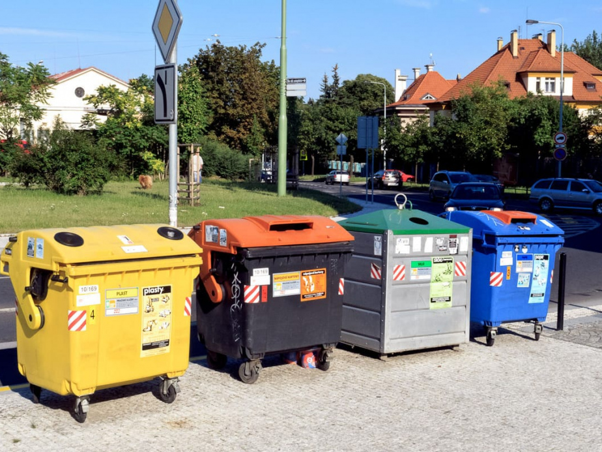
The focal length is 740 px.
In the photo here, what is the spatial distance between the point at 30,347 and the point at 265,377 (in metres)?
2.12

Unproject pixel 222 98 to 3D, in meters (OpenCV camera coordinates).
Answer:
(-6.48, -10.53, 60.58)

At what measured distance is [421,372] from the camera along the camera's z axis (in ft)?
23.0

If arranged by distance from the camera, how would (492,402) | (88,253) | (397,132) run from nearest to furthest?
(88,253), (492,402), (397,132)

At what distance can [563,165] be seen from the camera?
42.6m

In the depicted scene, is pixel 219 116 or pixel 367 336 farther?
pixel 219 116

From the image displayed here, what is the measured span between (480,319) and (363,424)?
289 centimetres

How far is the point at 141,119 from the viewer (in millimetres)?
40880

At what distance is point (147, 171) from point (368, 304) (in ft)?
114

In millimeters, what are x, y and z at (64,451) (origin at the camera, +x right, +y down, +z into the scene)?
(-1580, 1508, 4895)

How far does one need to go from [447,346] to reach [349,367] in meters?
1.39

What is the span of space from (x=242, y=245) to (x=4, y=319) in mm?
4520

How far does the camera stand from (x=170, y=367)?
5803 mm

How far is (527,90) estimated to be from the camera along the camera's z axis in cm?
6461

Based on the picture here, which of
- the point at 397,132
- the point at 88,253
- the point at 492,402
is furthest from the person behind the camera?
the point at 397,132

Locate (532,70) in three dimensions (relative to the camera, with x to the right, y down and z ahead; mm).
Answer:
(20163, -13560, 64431)

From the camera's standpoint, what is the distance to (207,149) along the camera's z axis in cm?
4703

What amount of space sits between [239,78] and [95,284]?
56.8 metres

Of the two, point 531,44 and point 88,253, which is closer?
point 88,253

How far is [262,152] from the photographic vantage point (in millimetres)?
47682

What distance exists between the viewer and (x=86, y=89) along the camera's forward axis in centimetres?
6253

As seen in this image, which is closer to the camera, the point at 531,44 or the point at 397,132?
the point at 397,132

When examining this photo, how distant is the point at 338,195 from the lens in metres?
38.5
